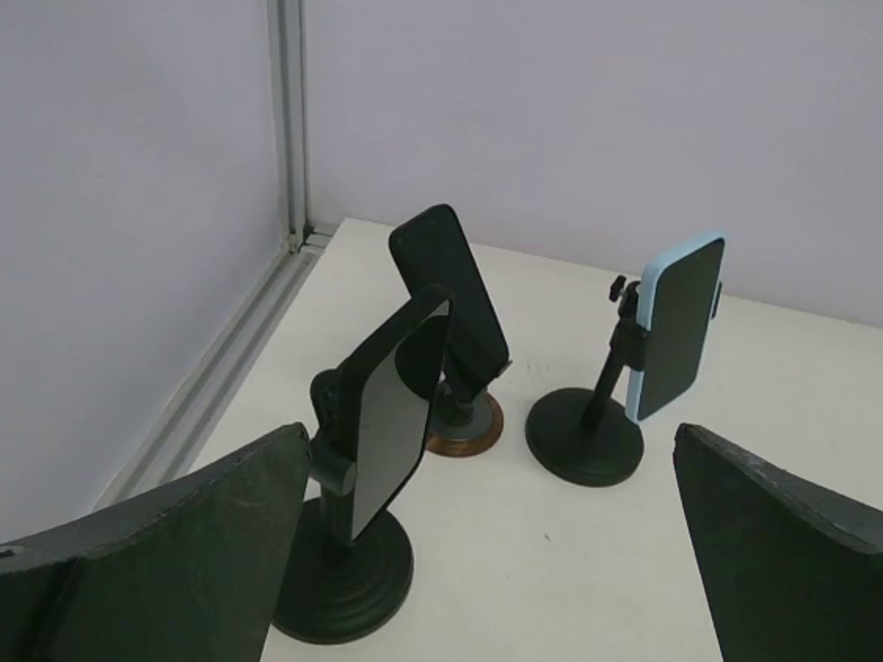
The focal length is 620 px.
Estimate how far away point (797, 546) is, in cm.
8.8
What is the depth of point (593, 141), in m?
0.715
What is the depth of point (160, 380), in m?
0.565
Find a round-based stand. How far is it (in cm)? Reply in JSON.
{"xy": [590, 457], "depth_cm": 54.8}
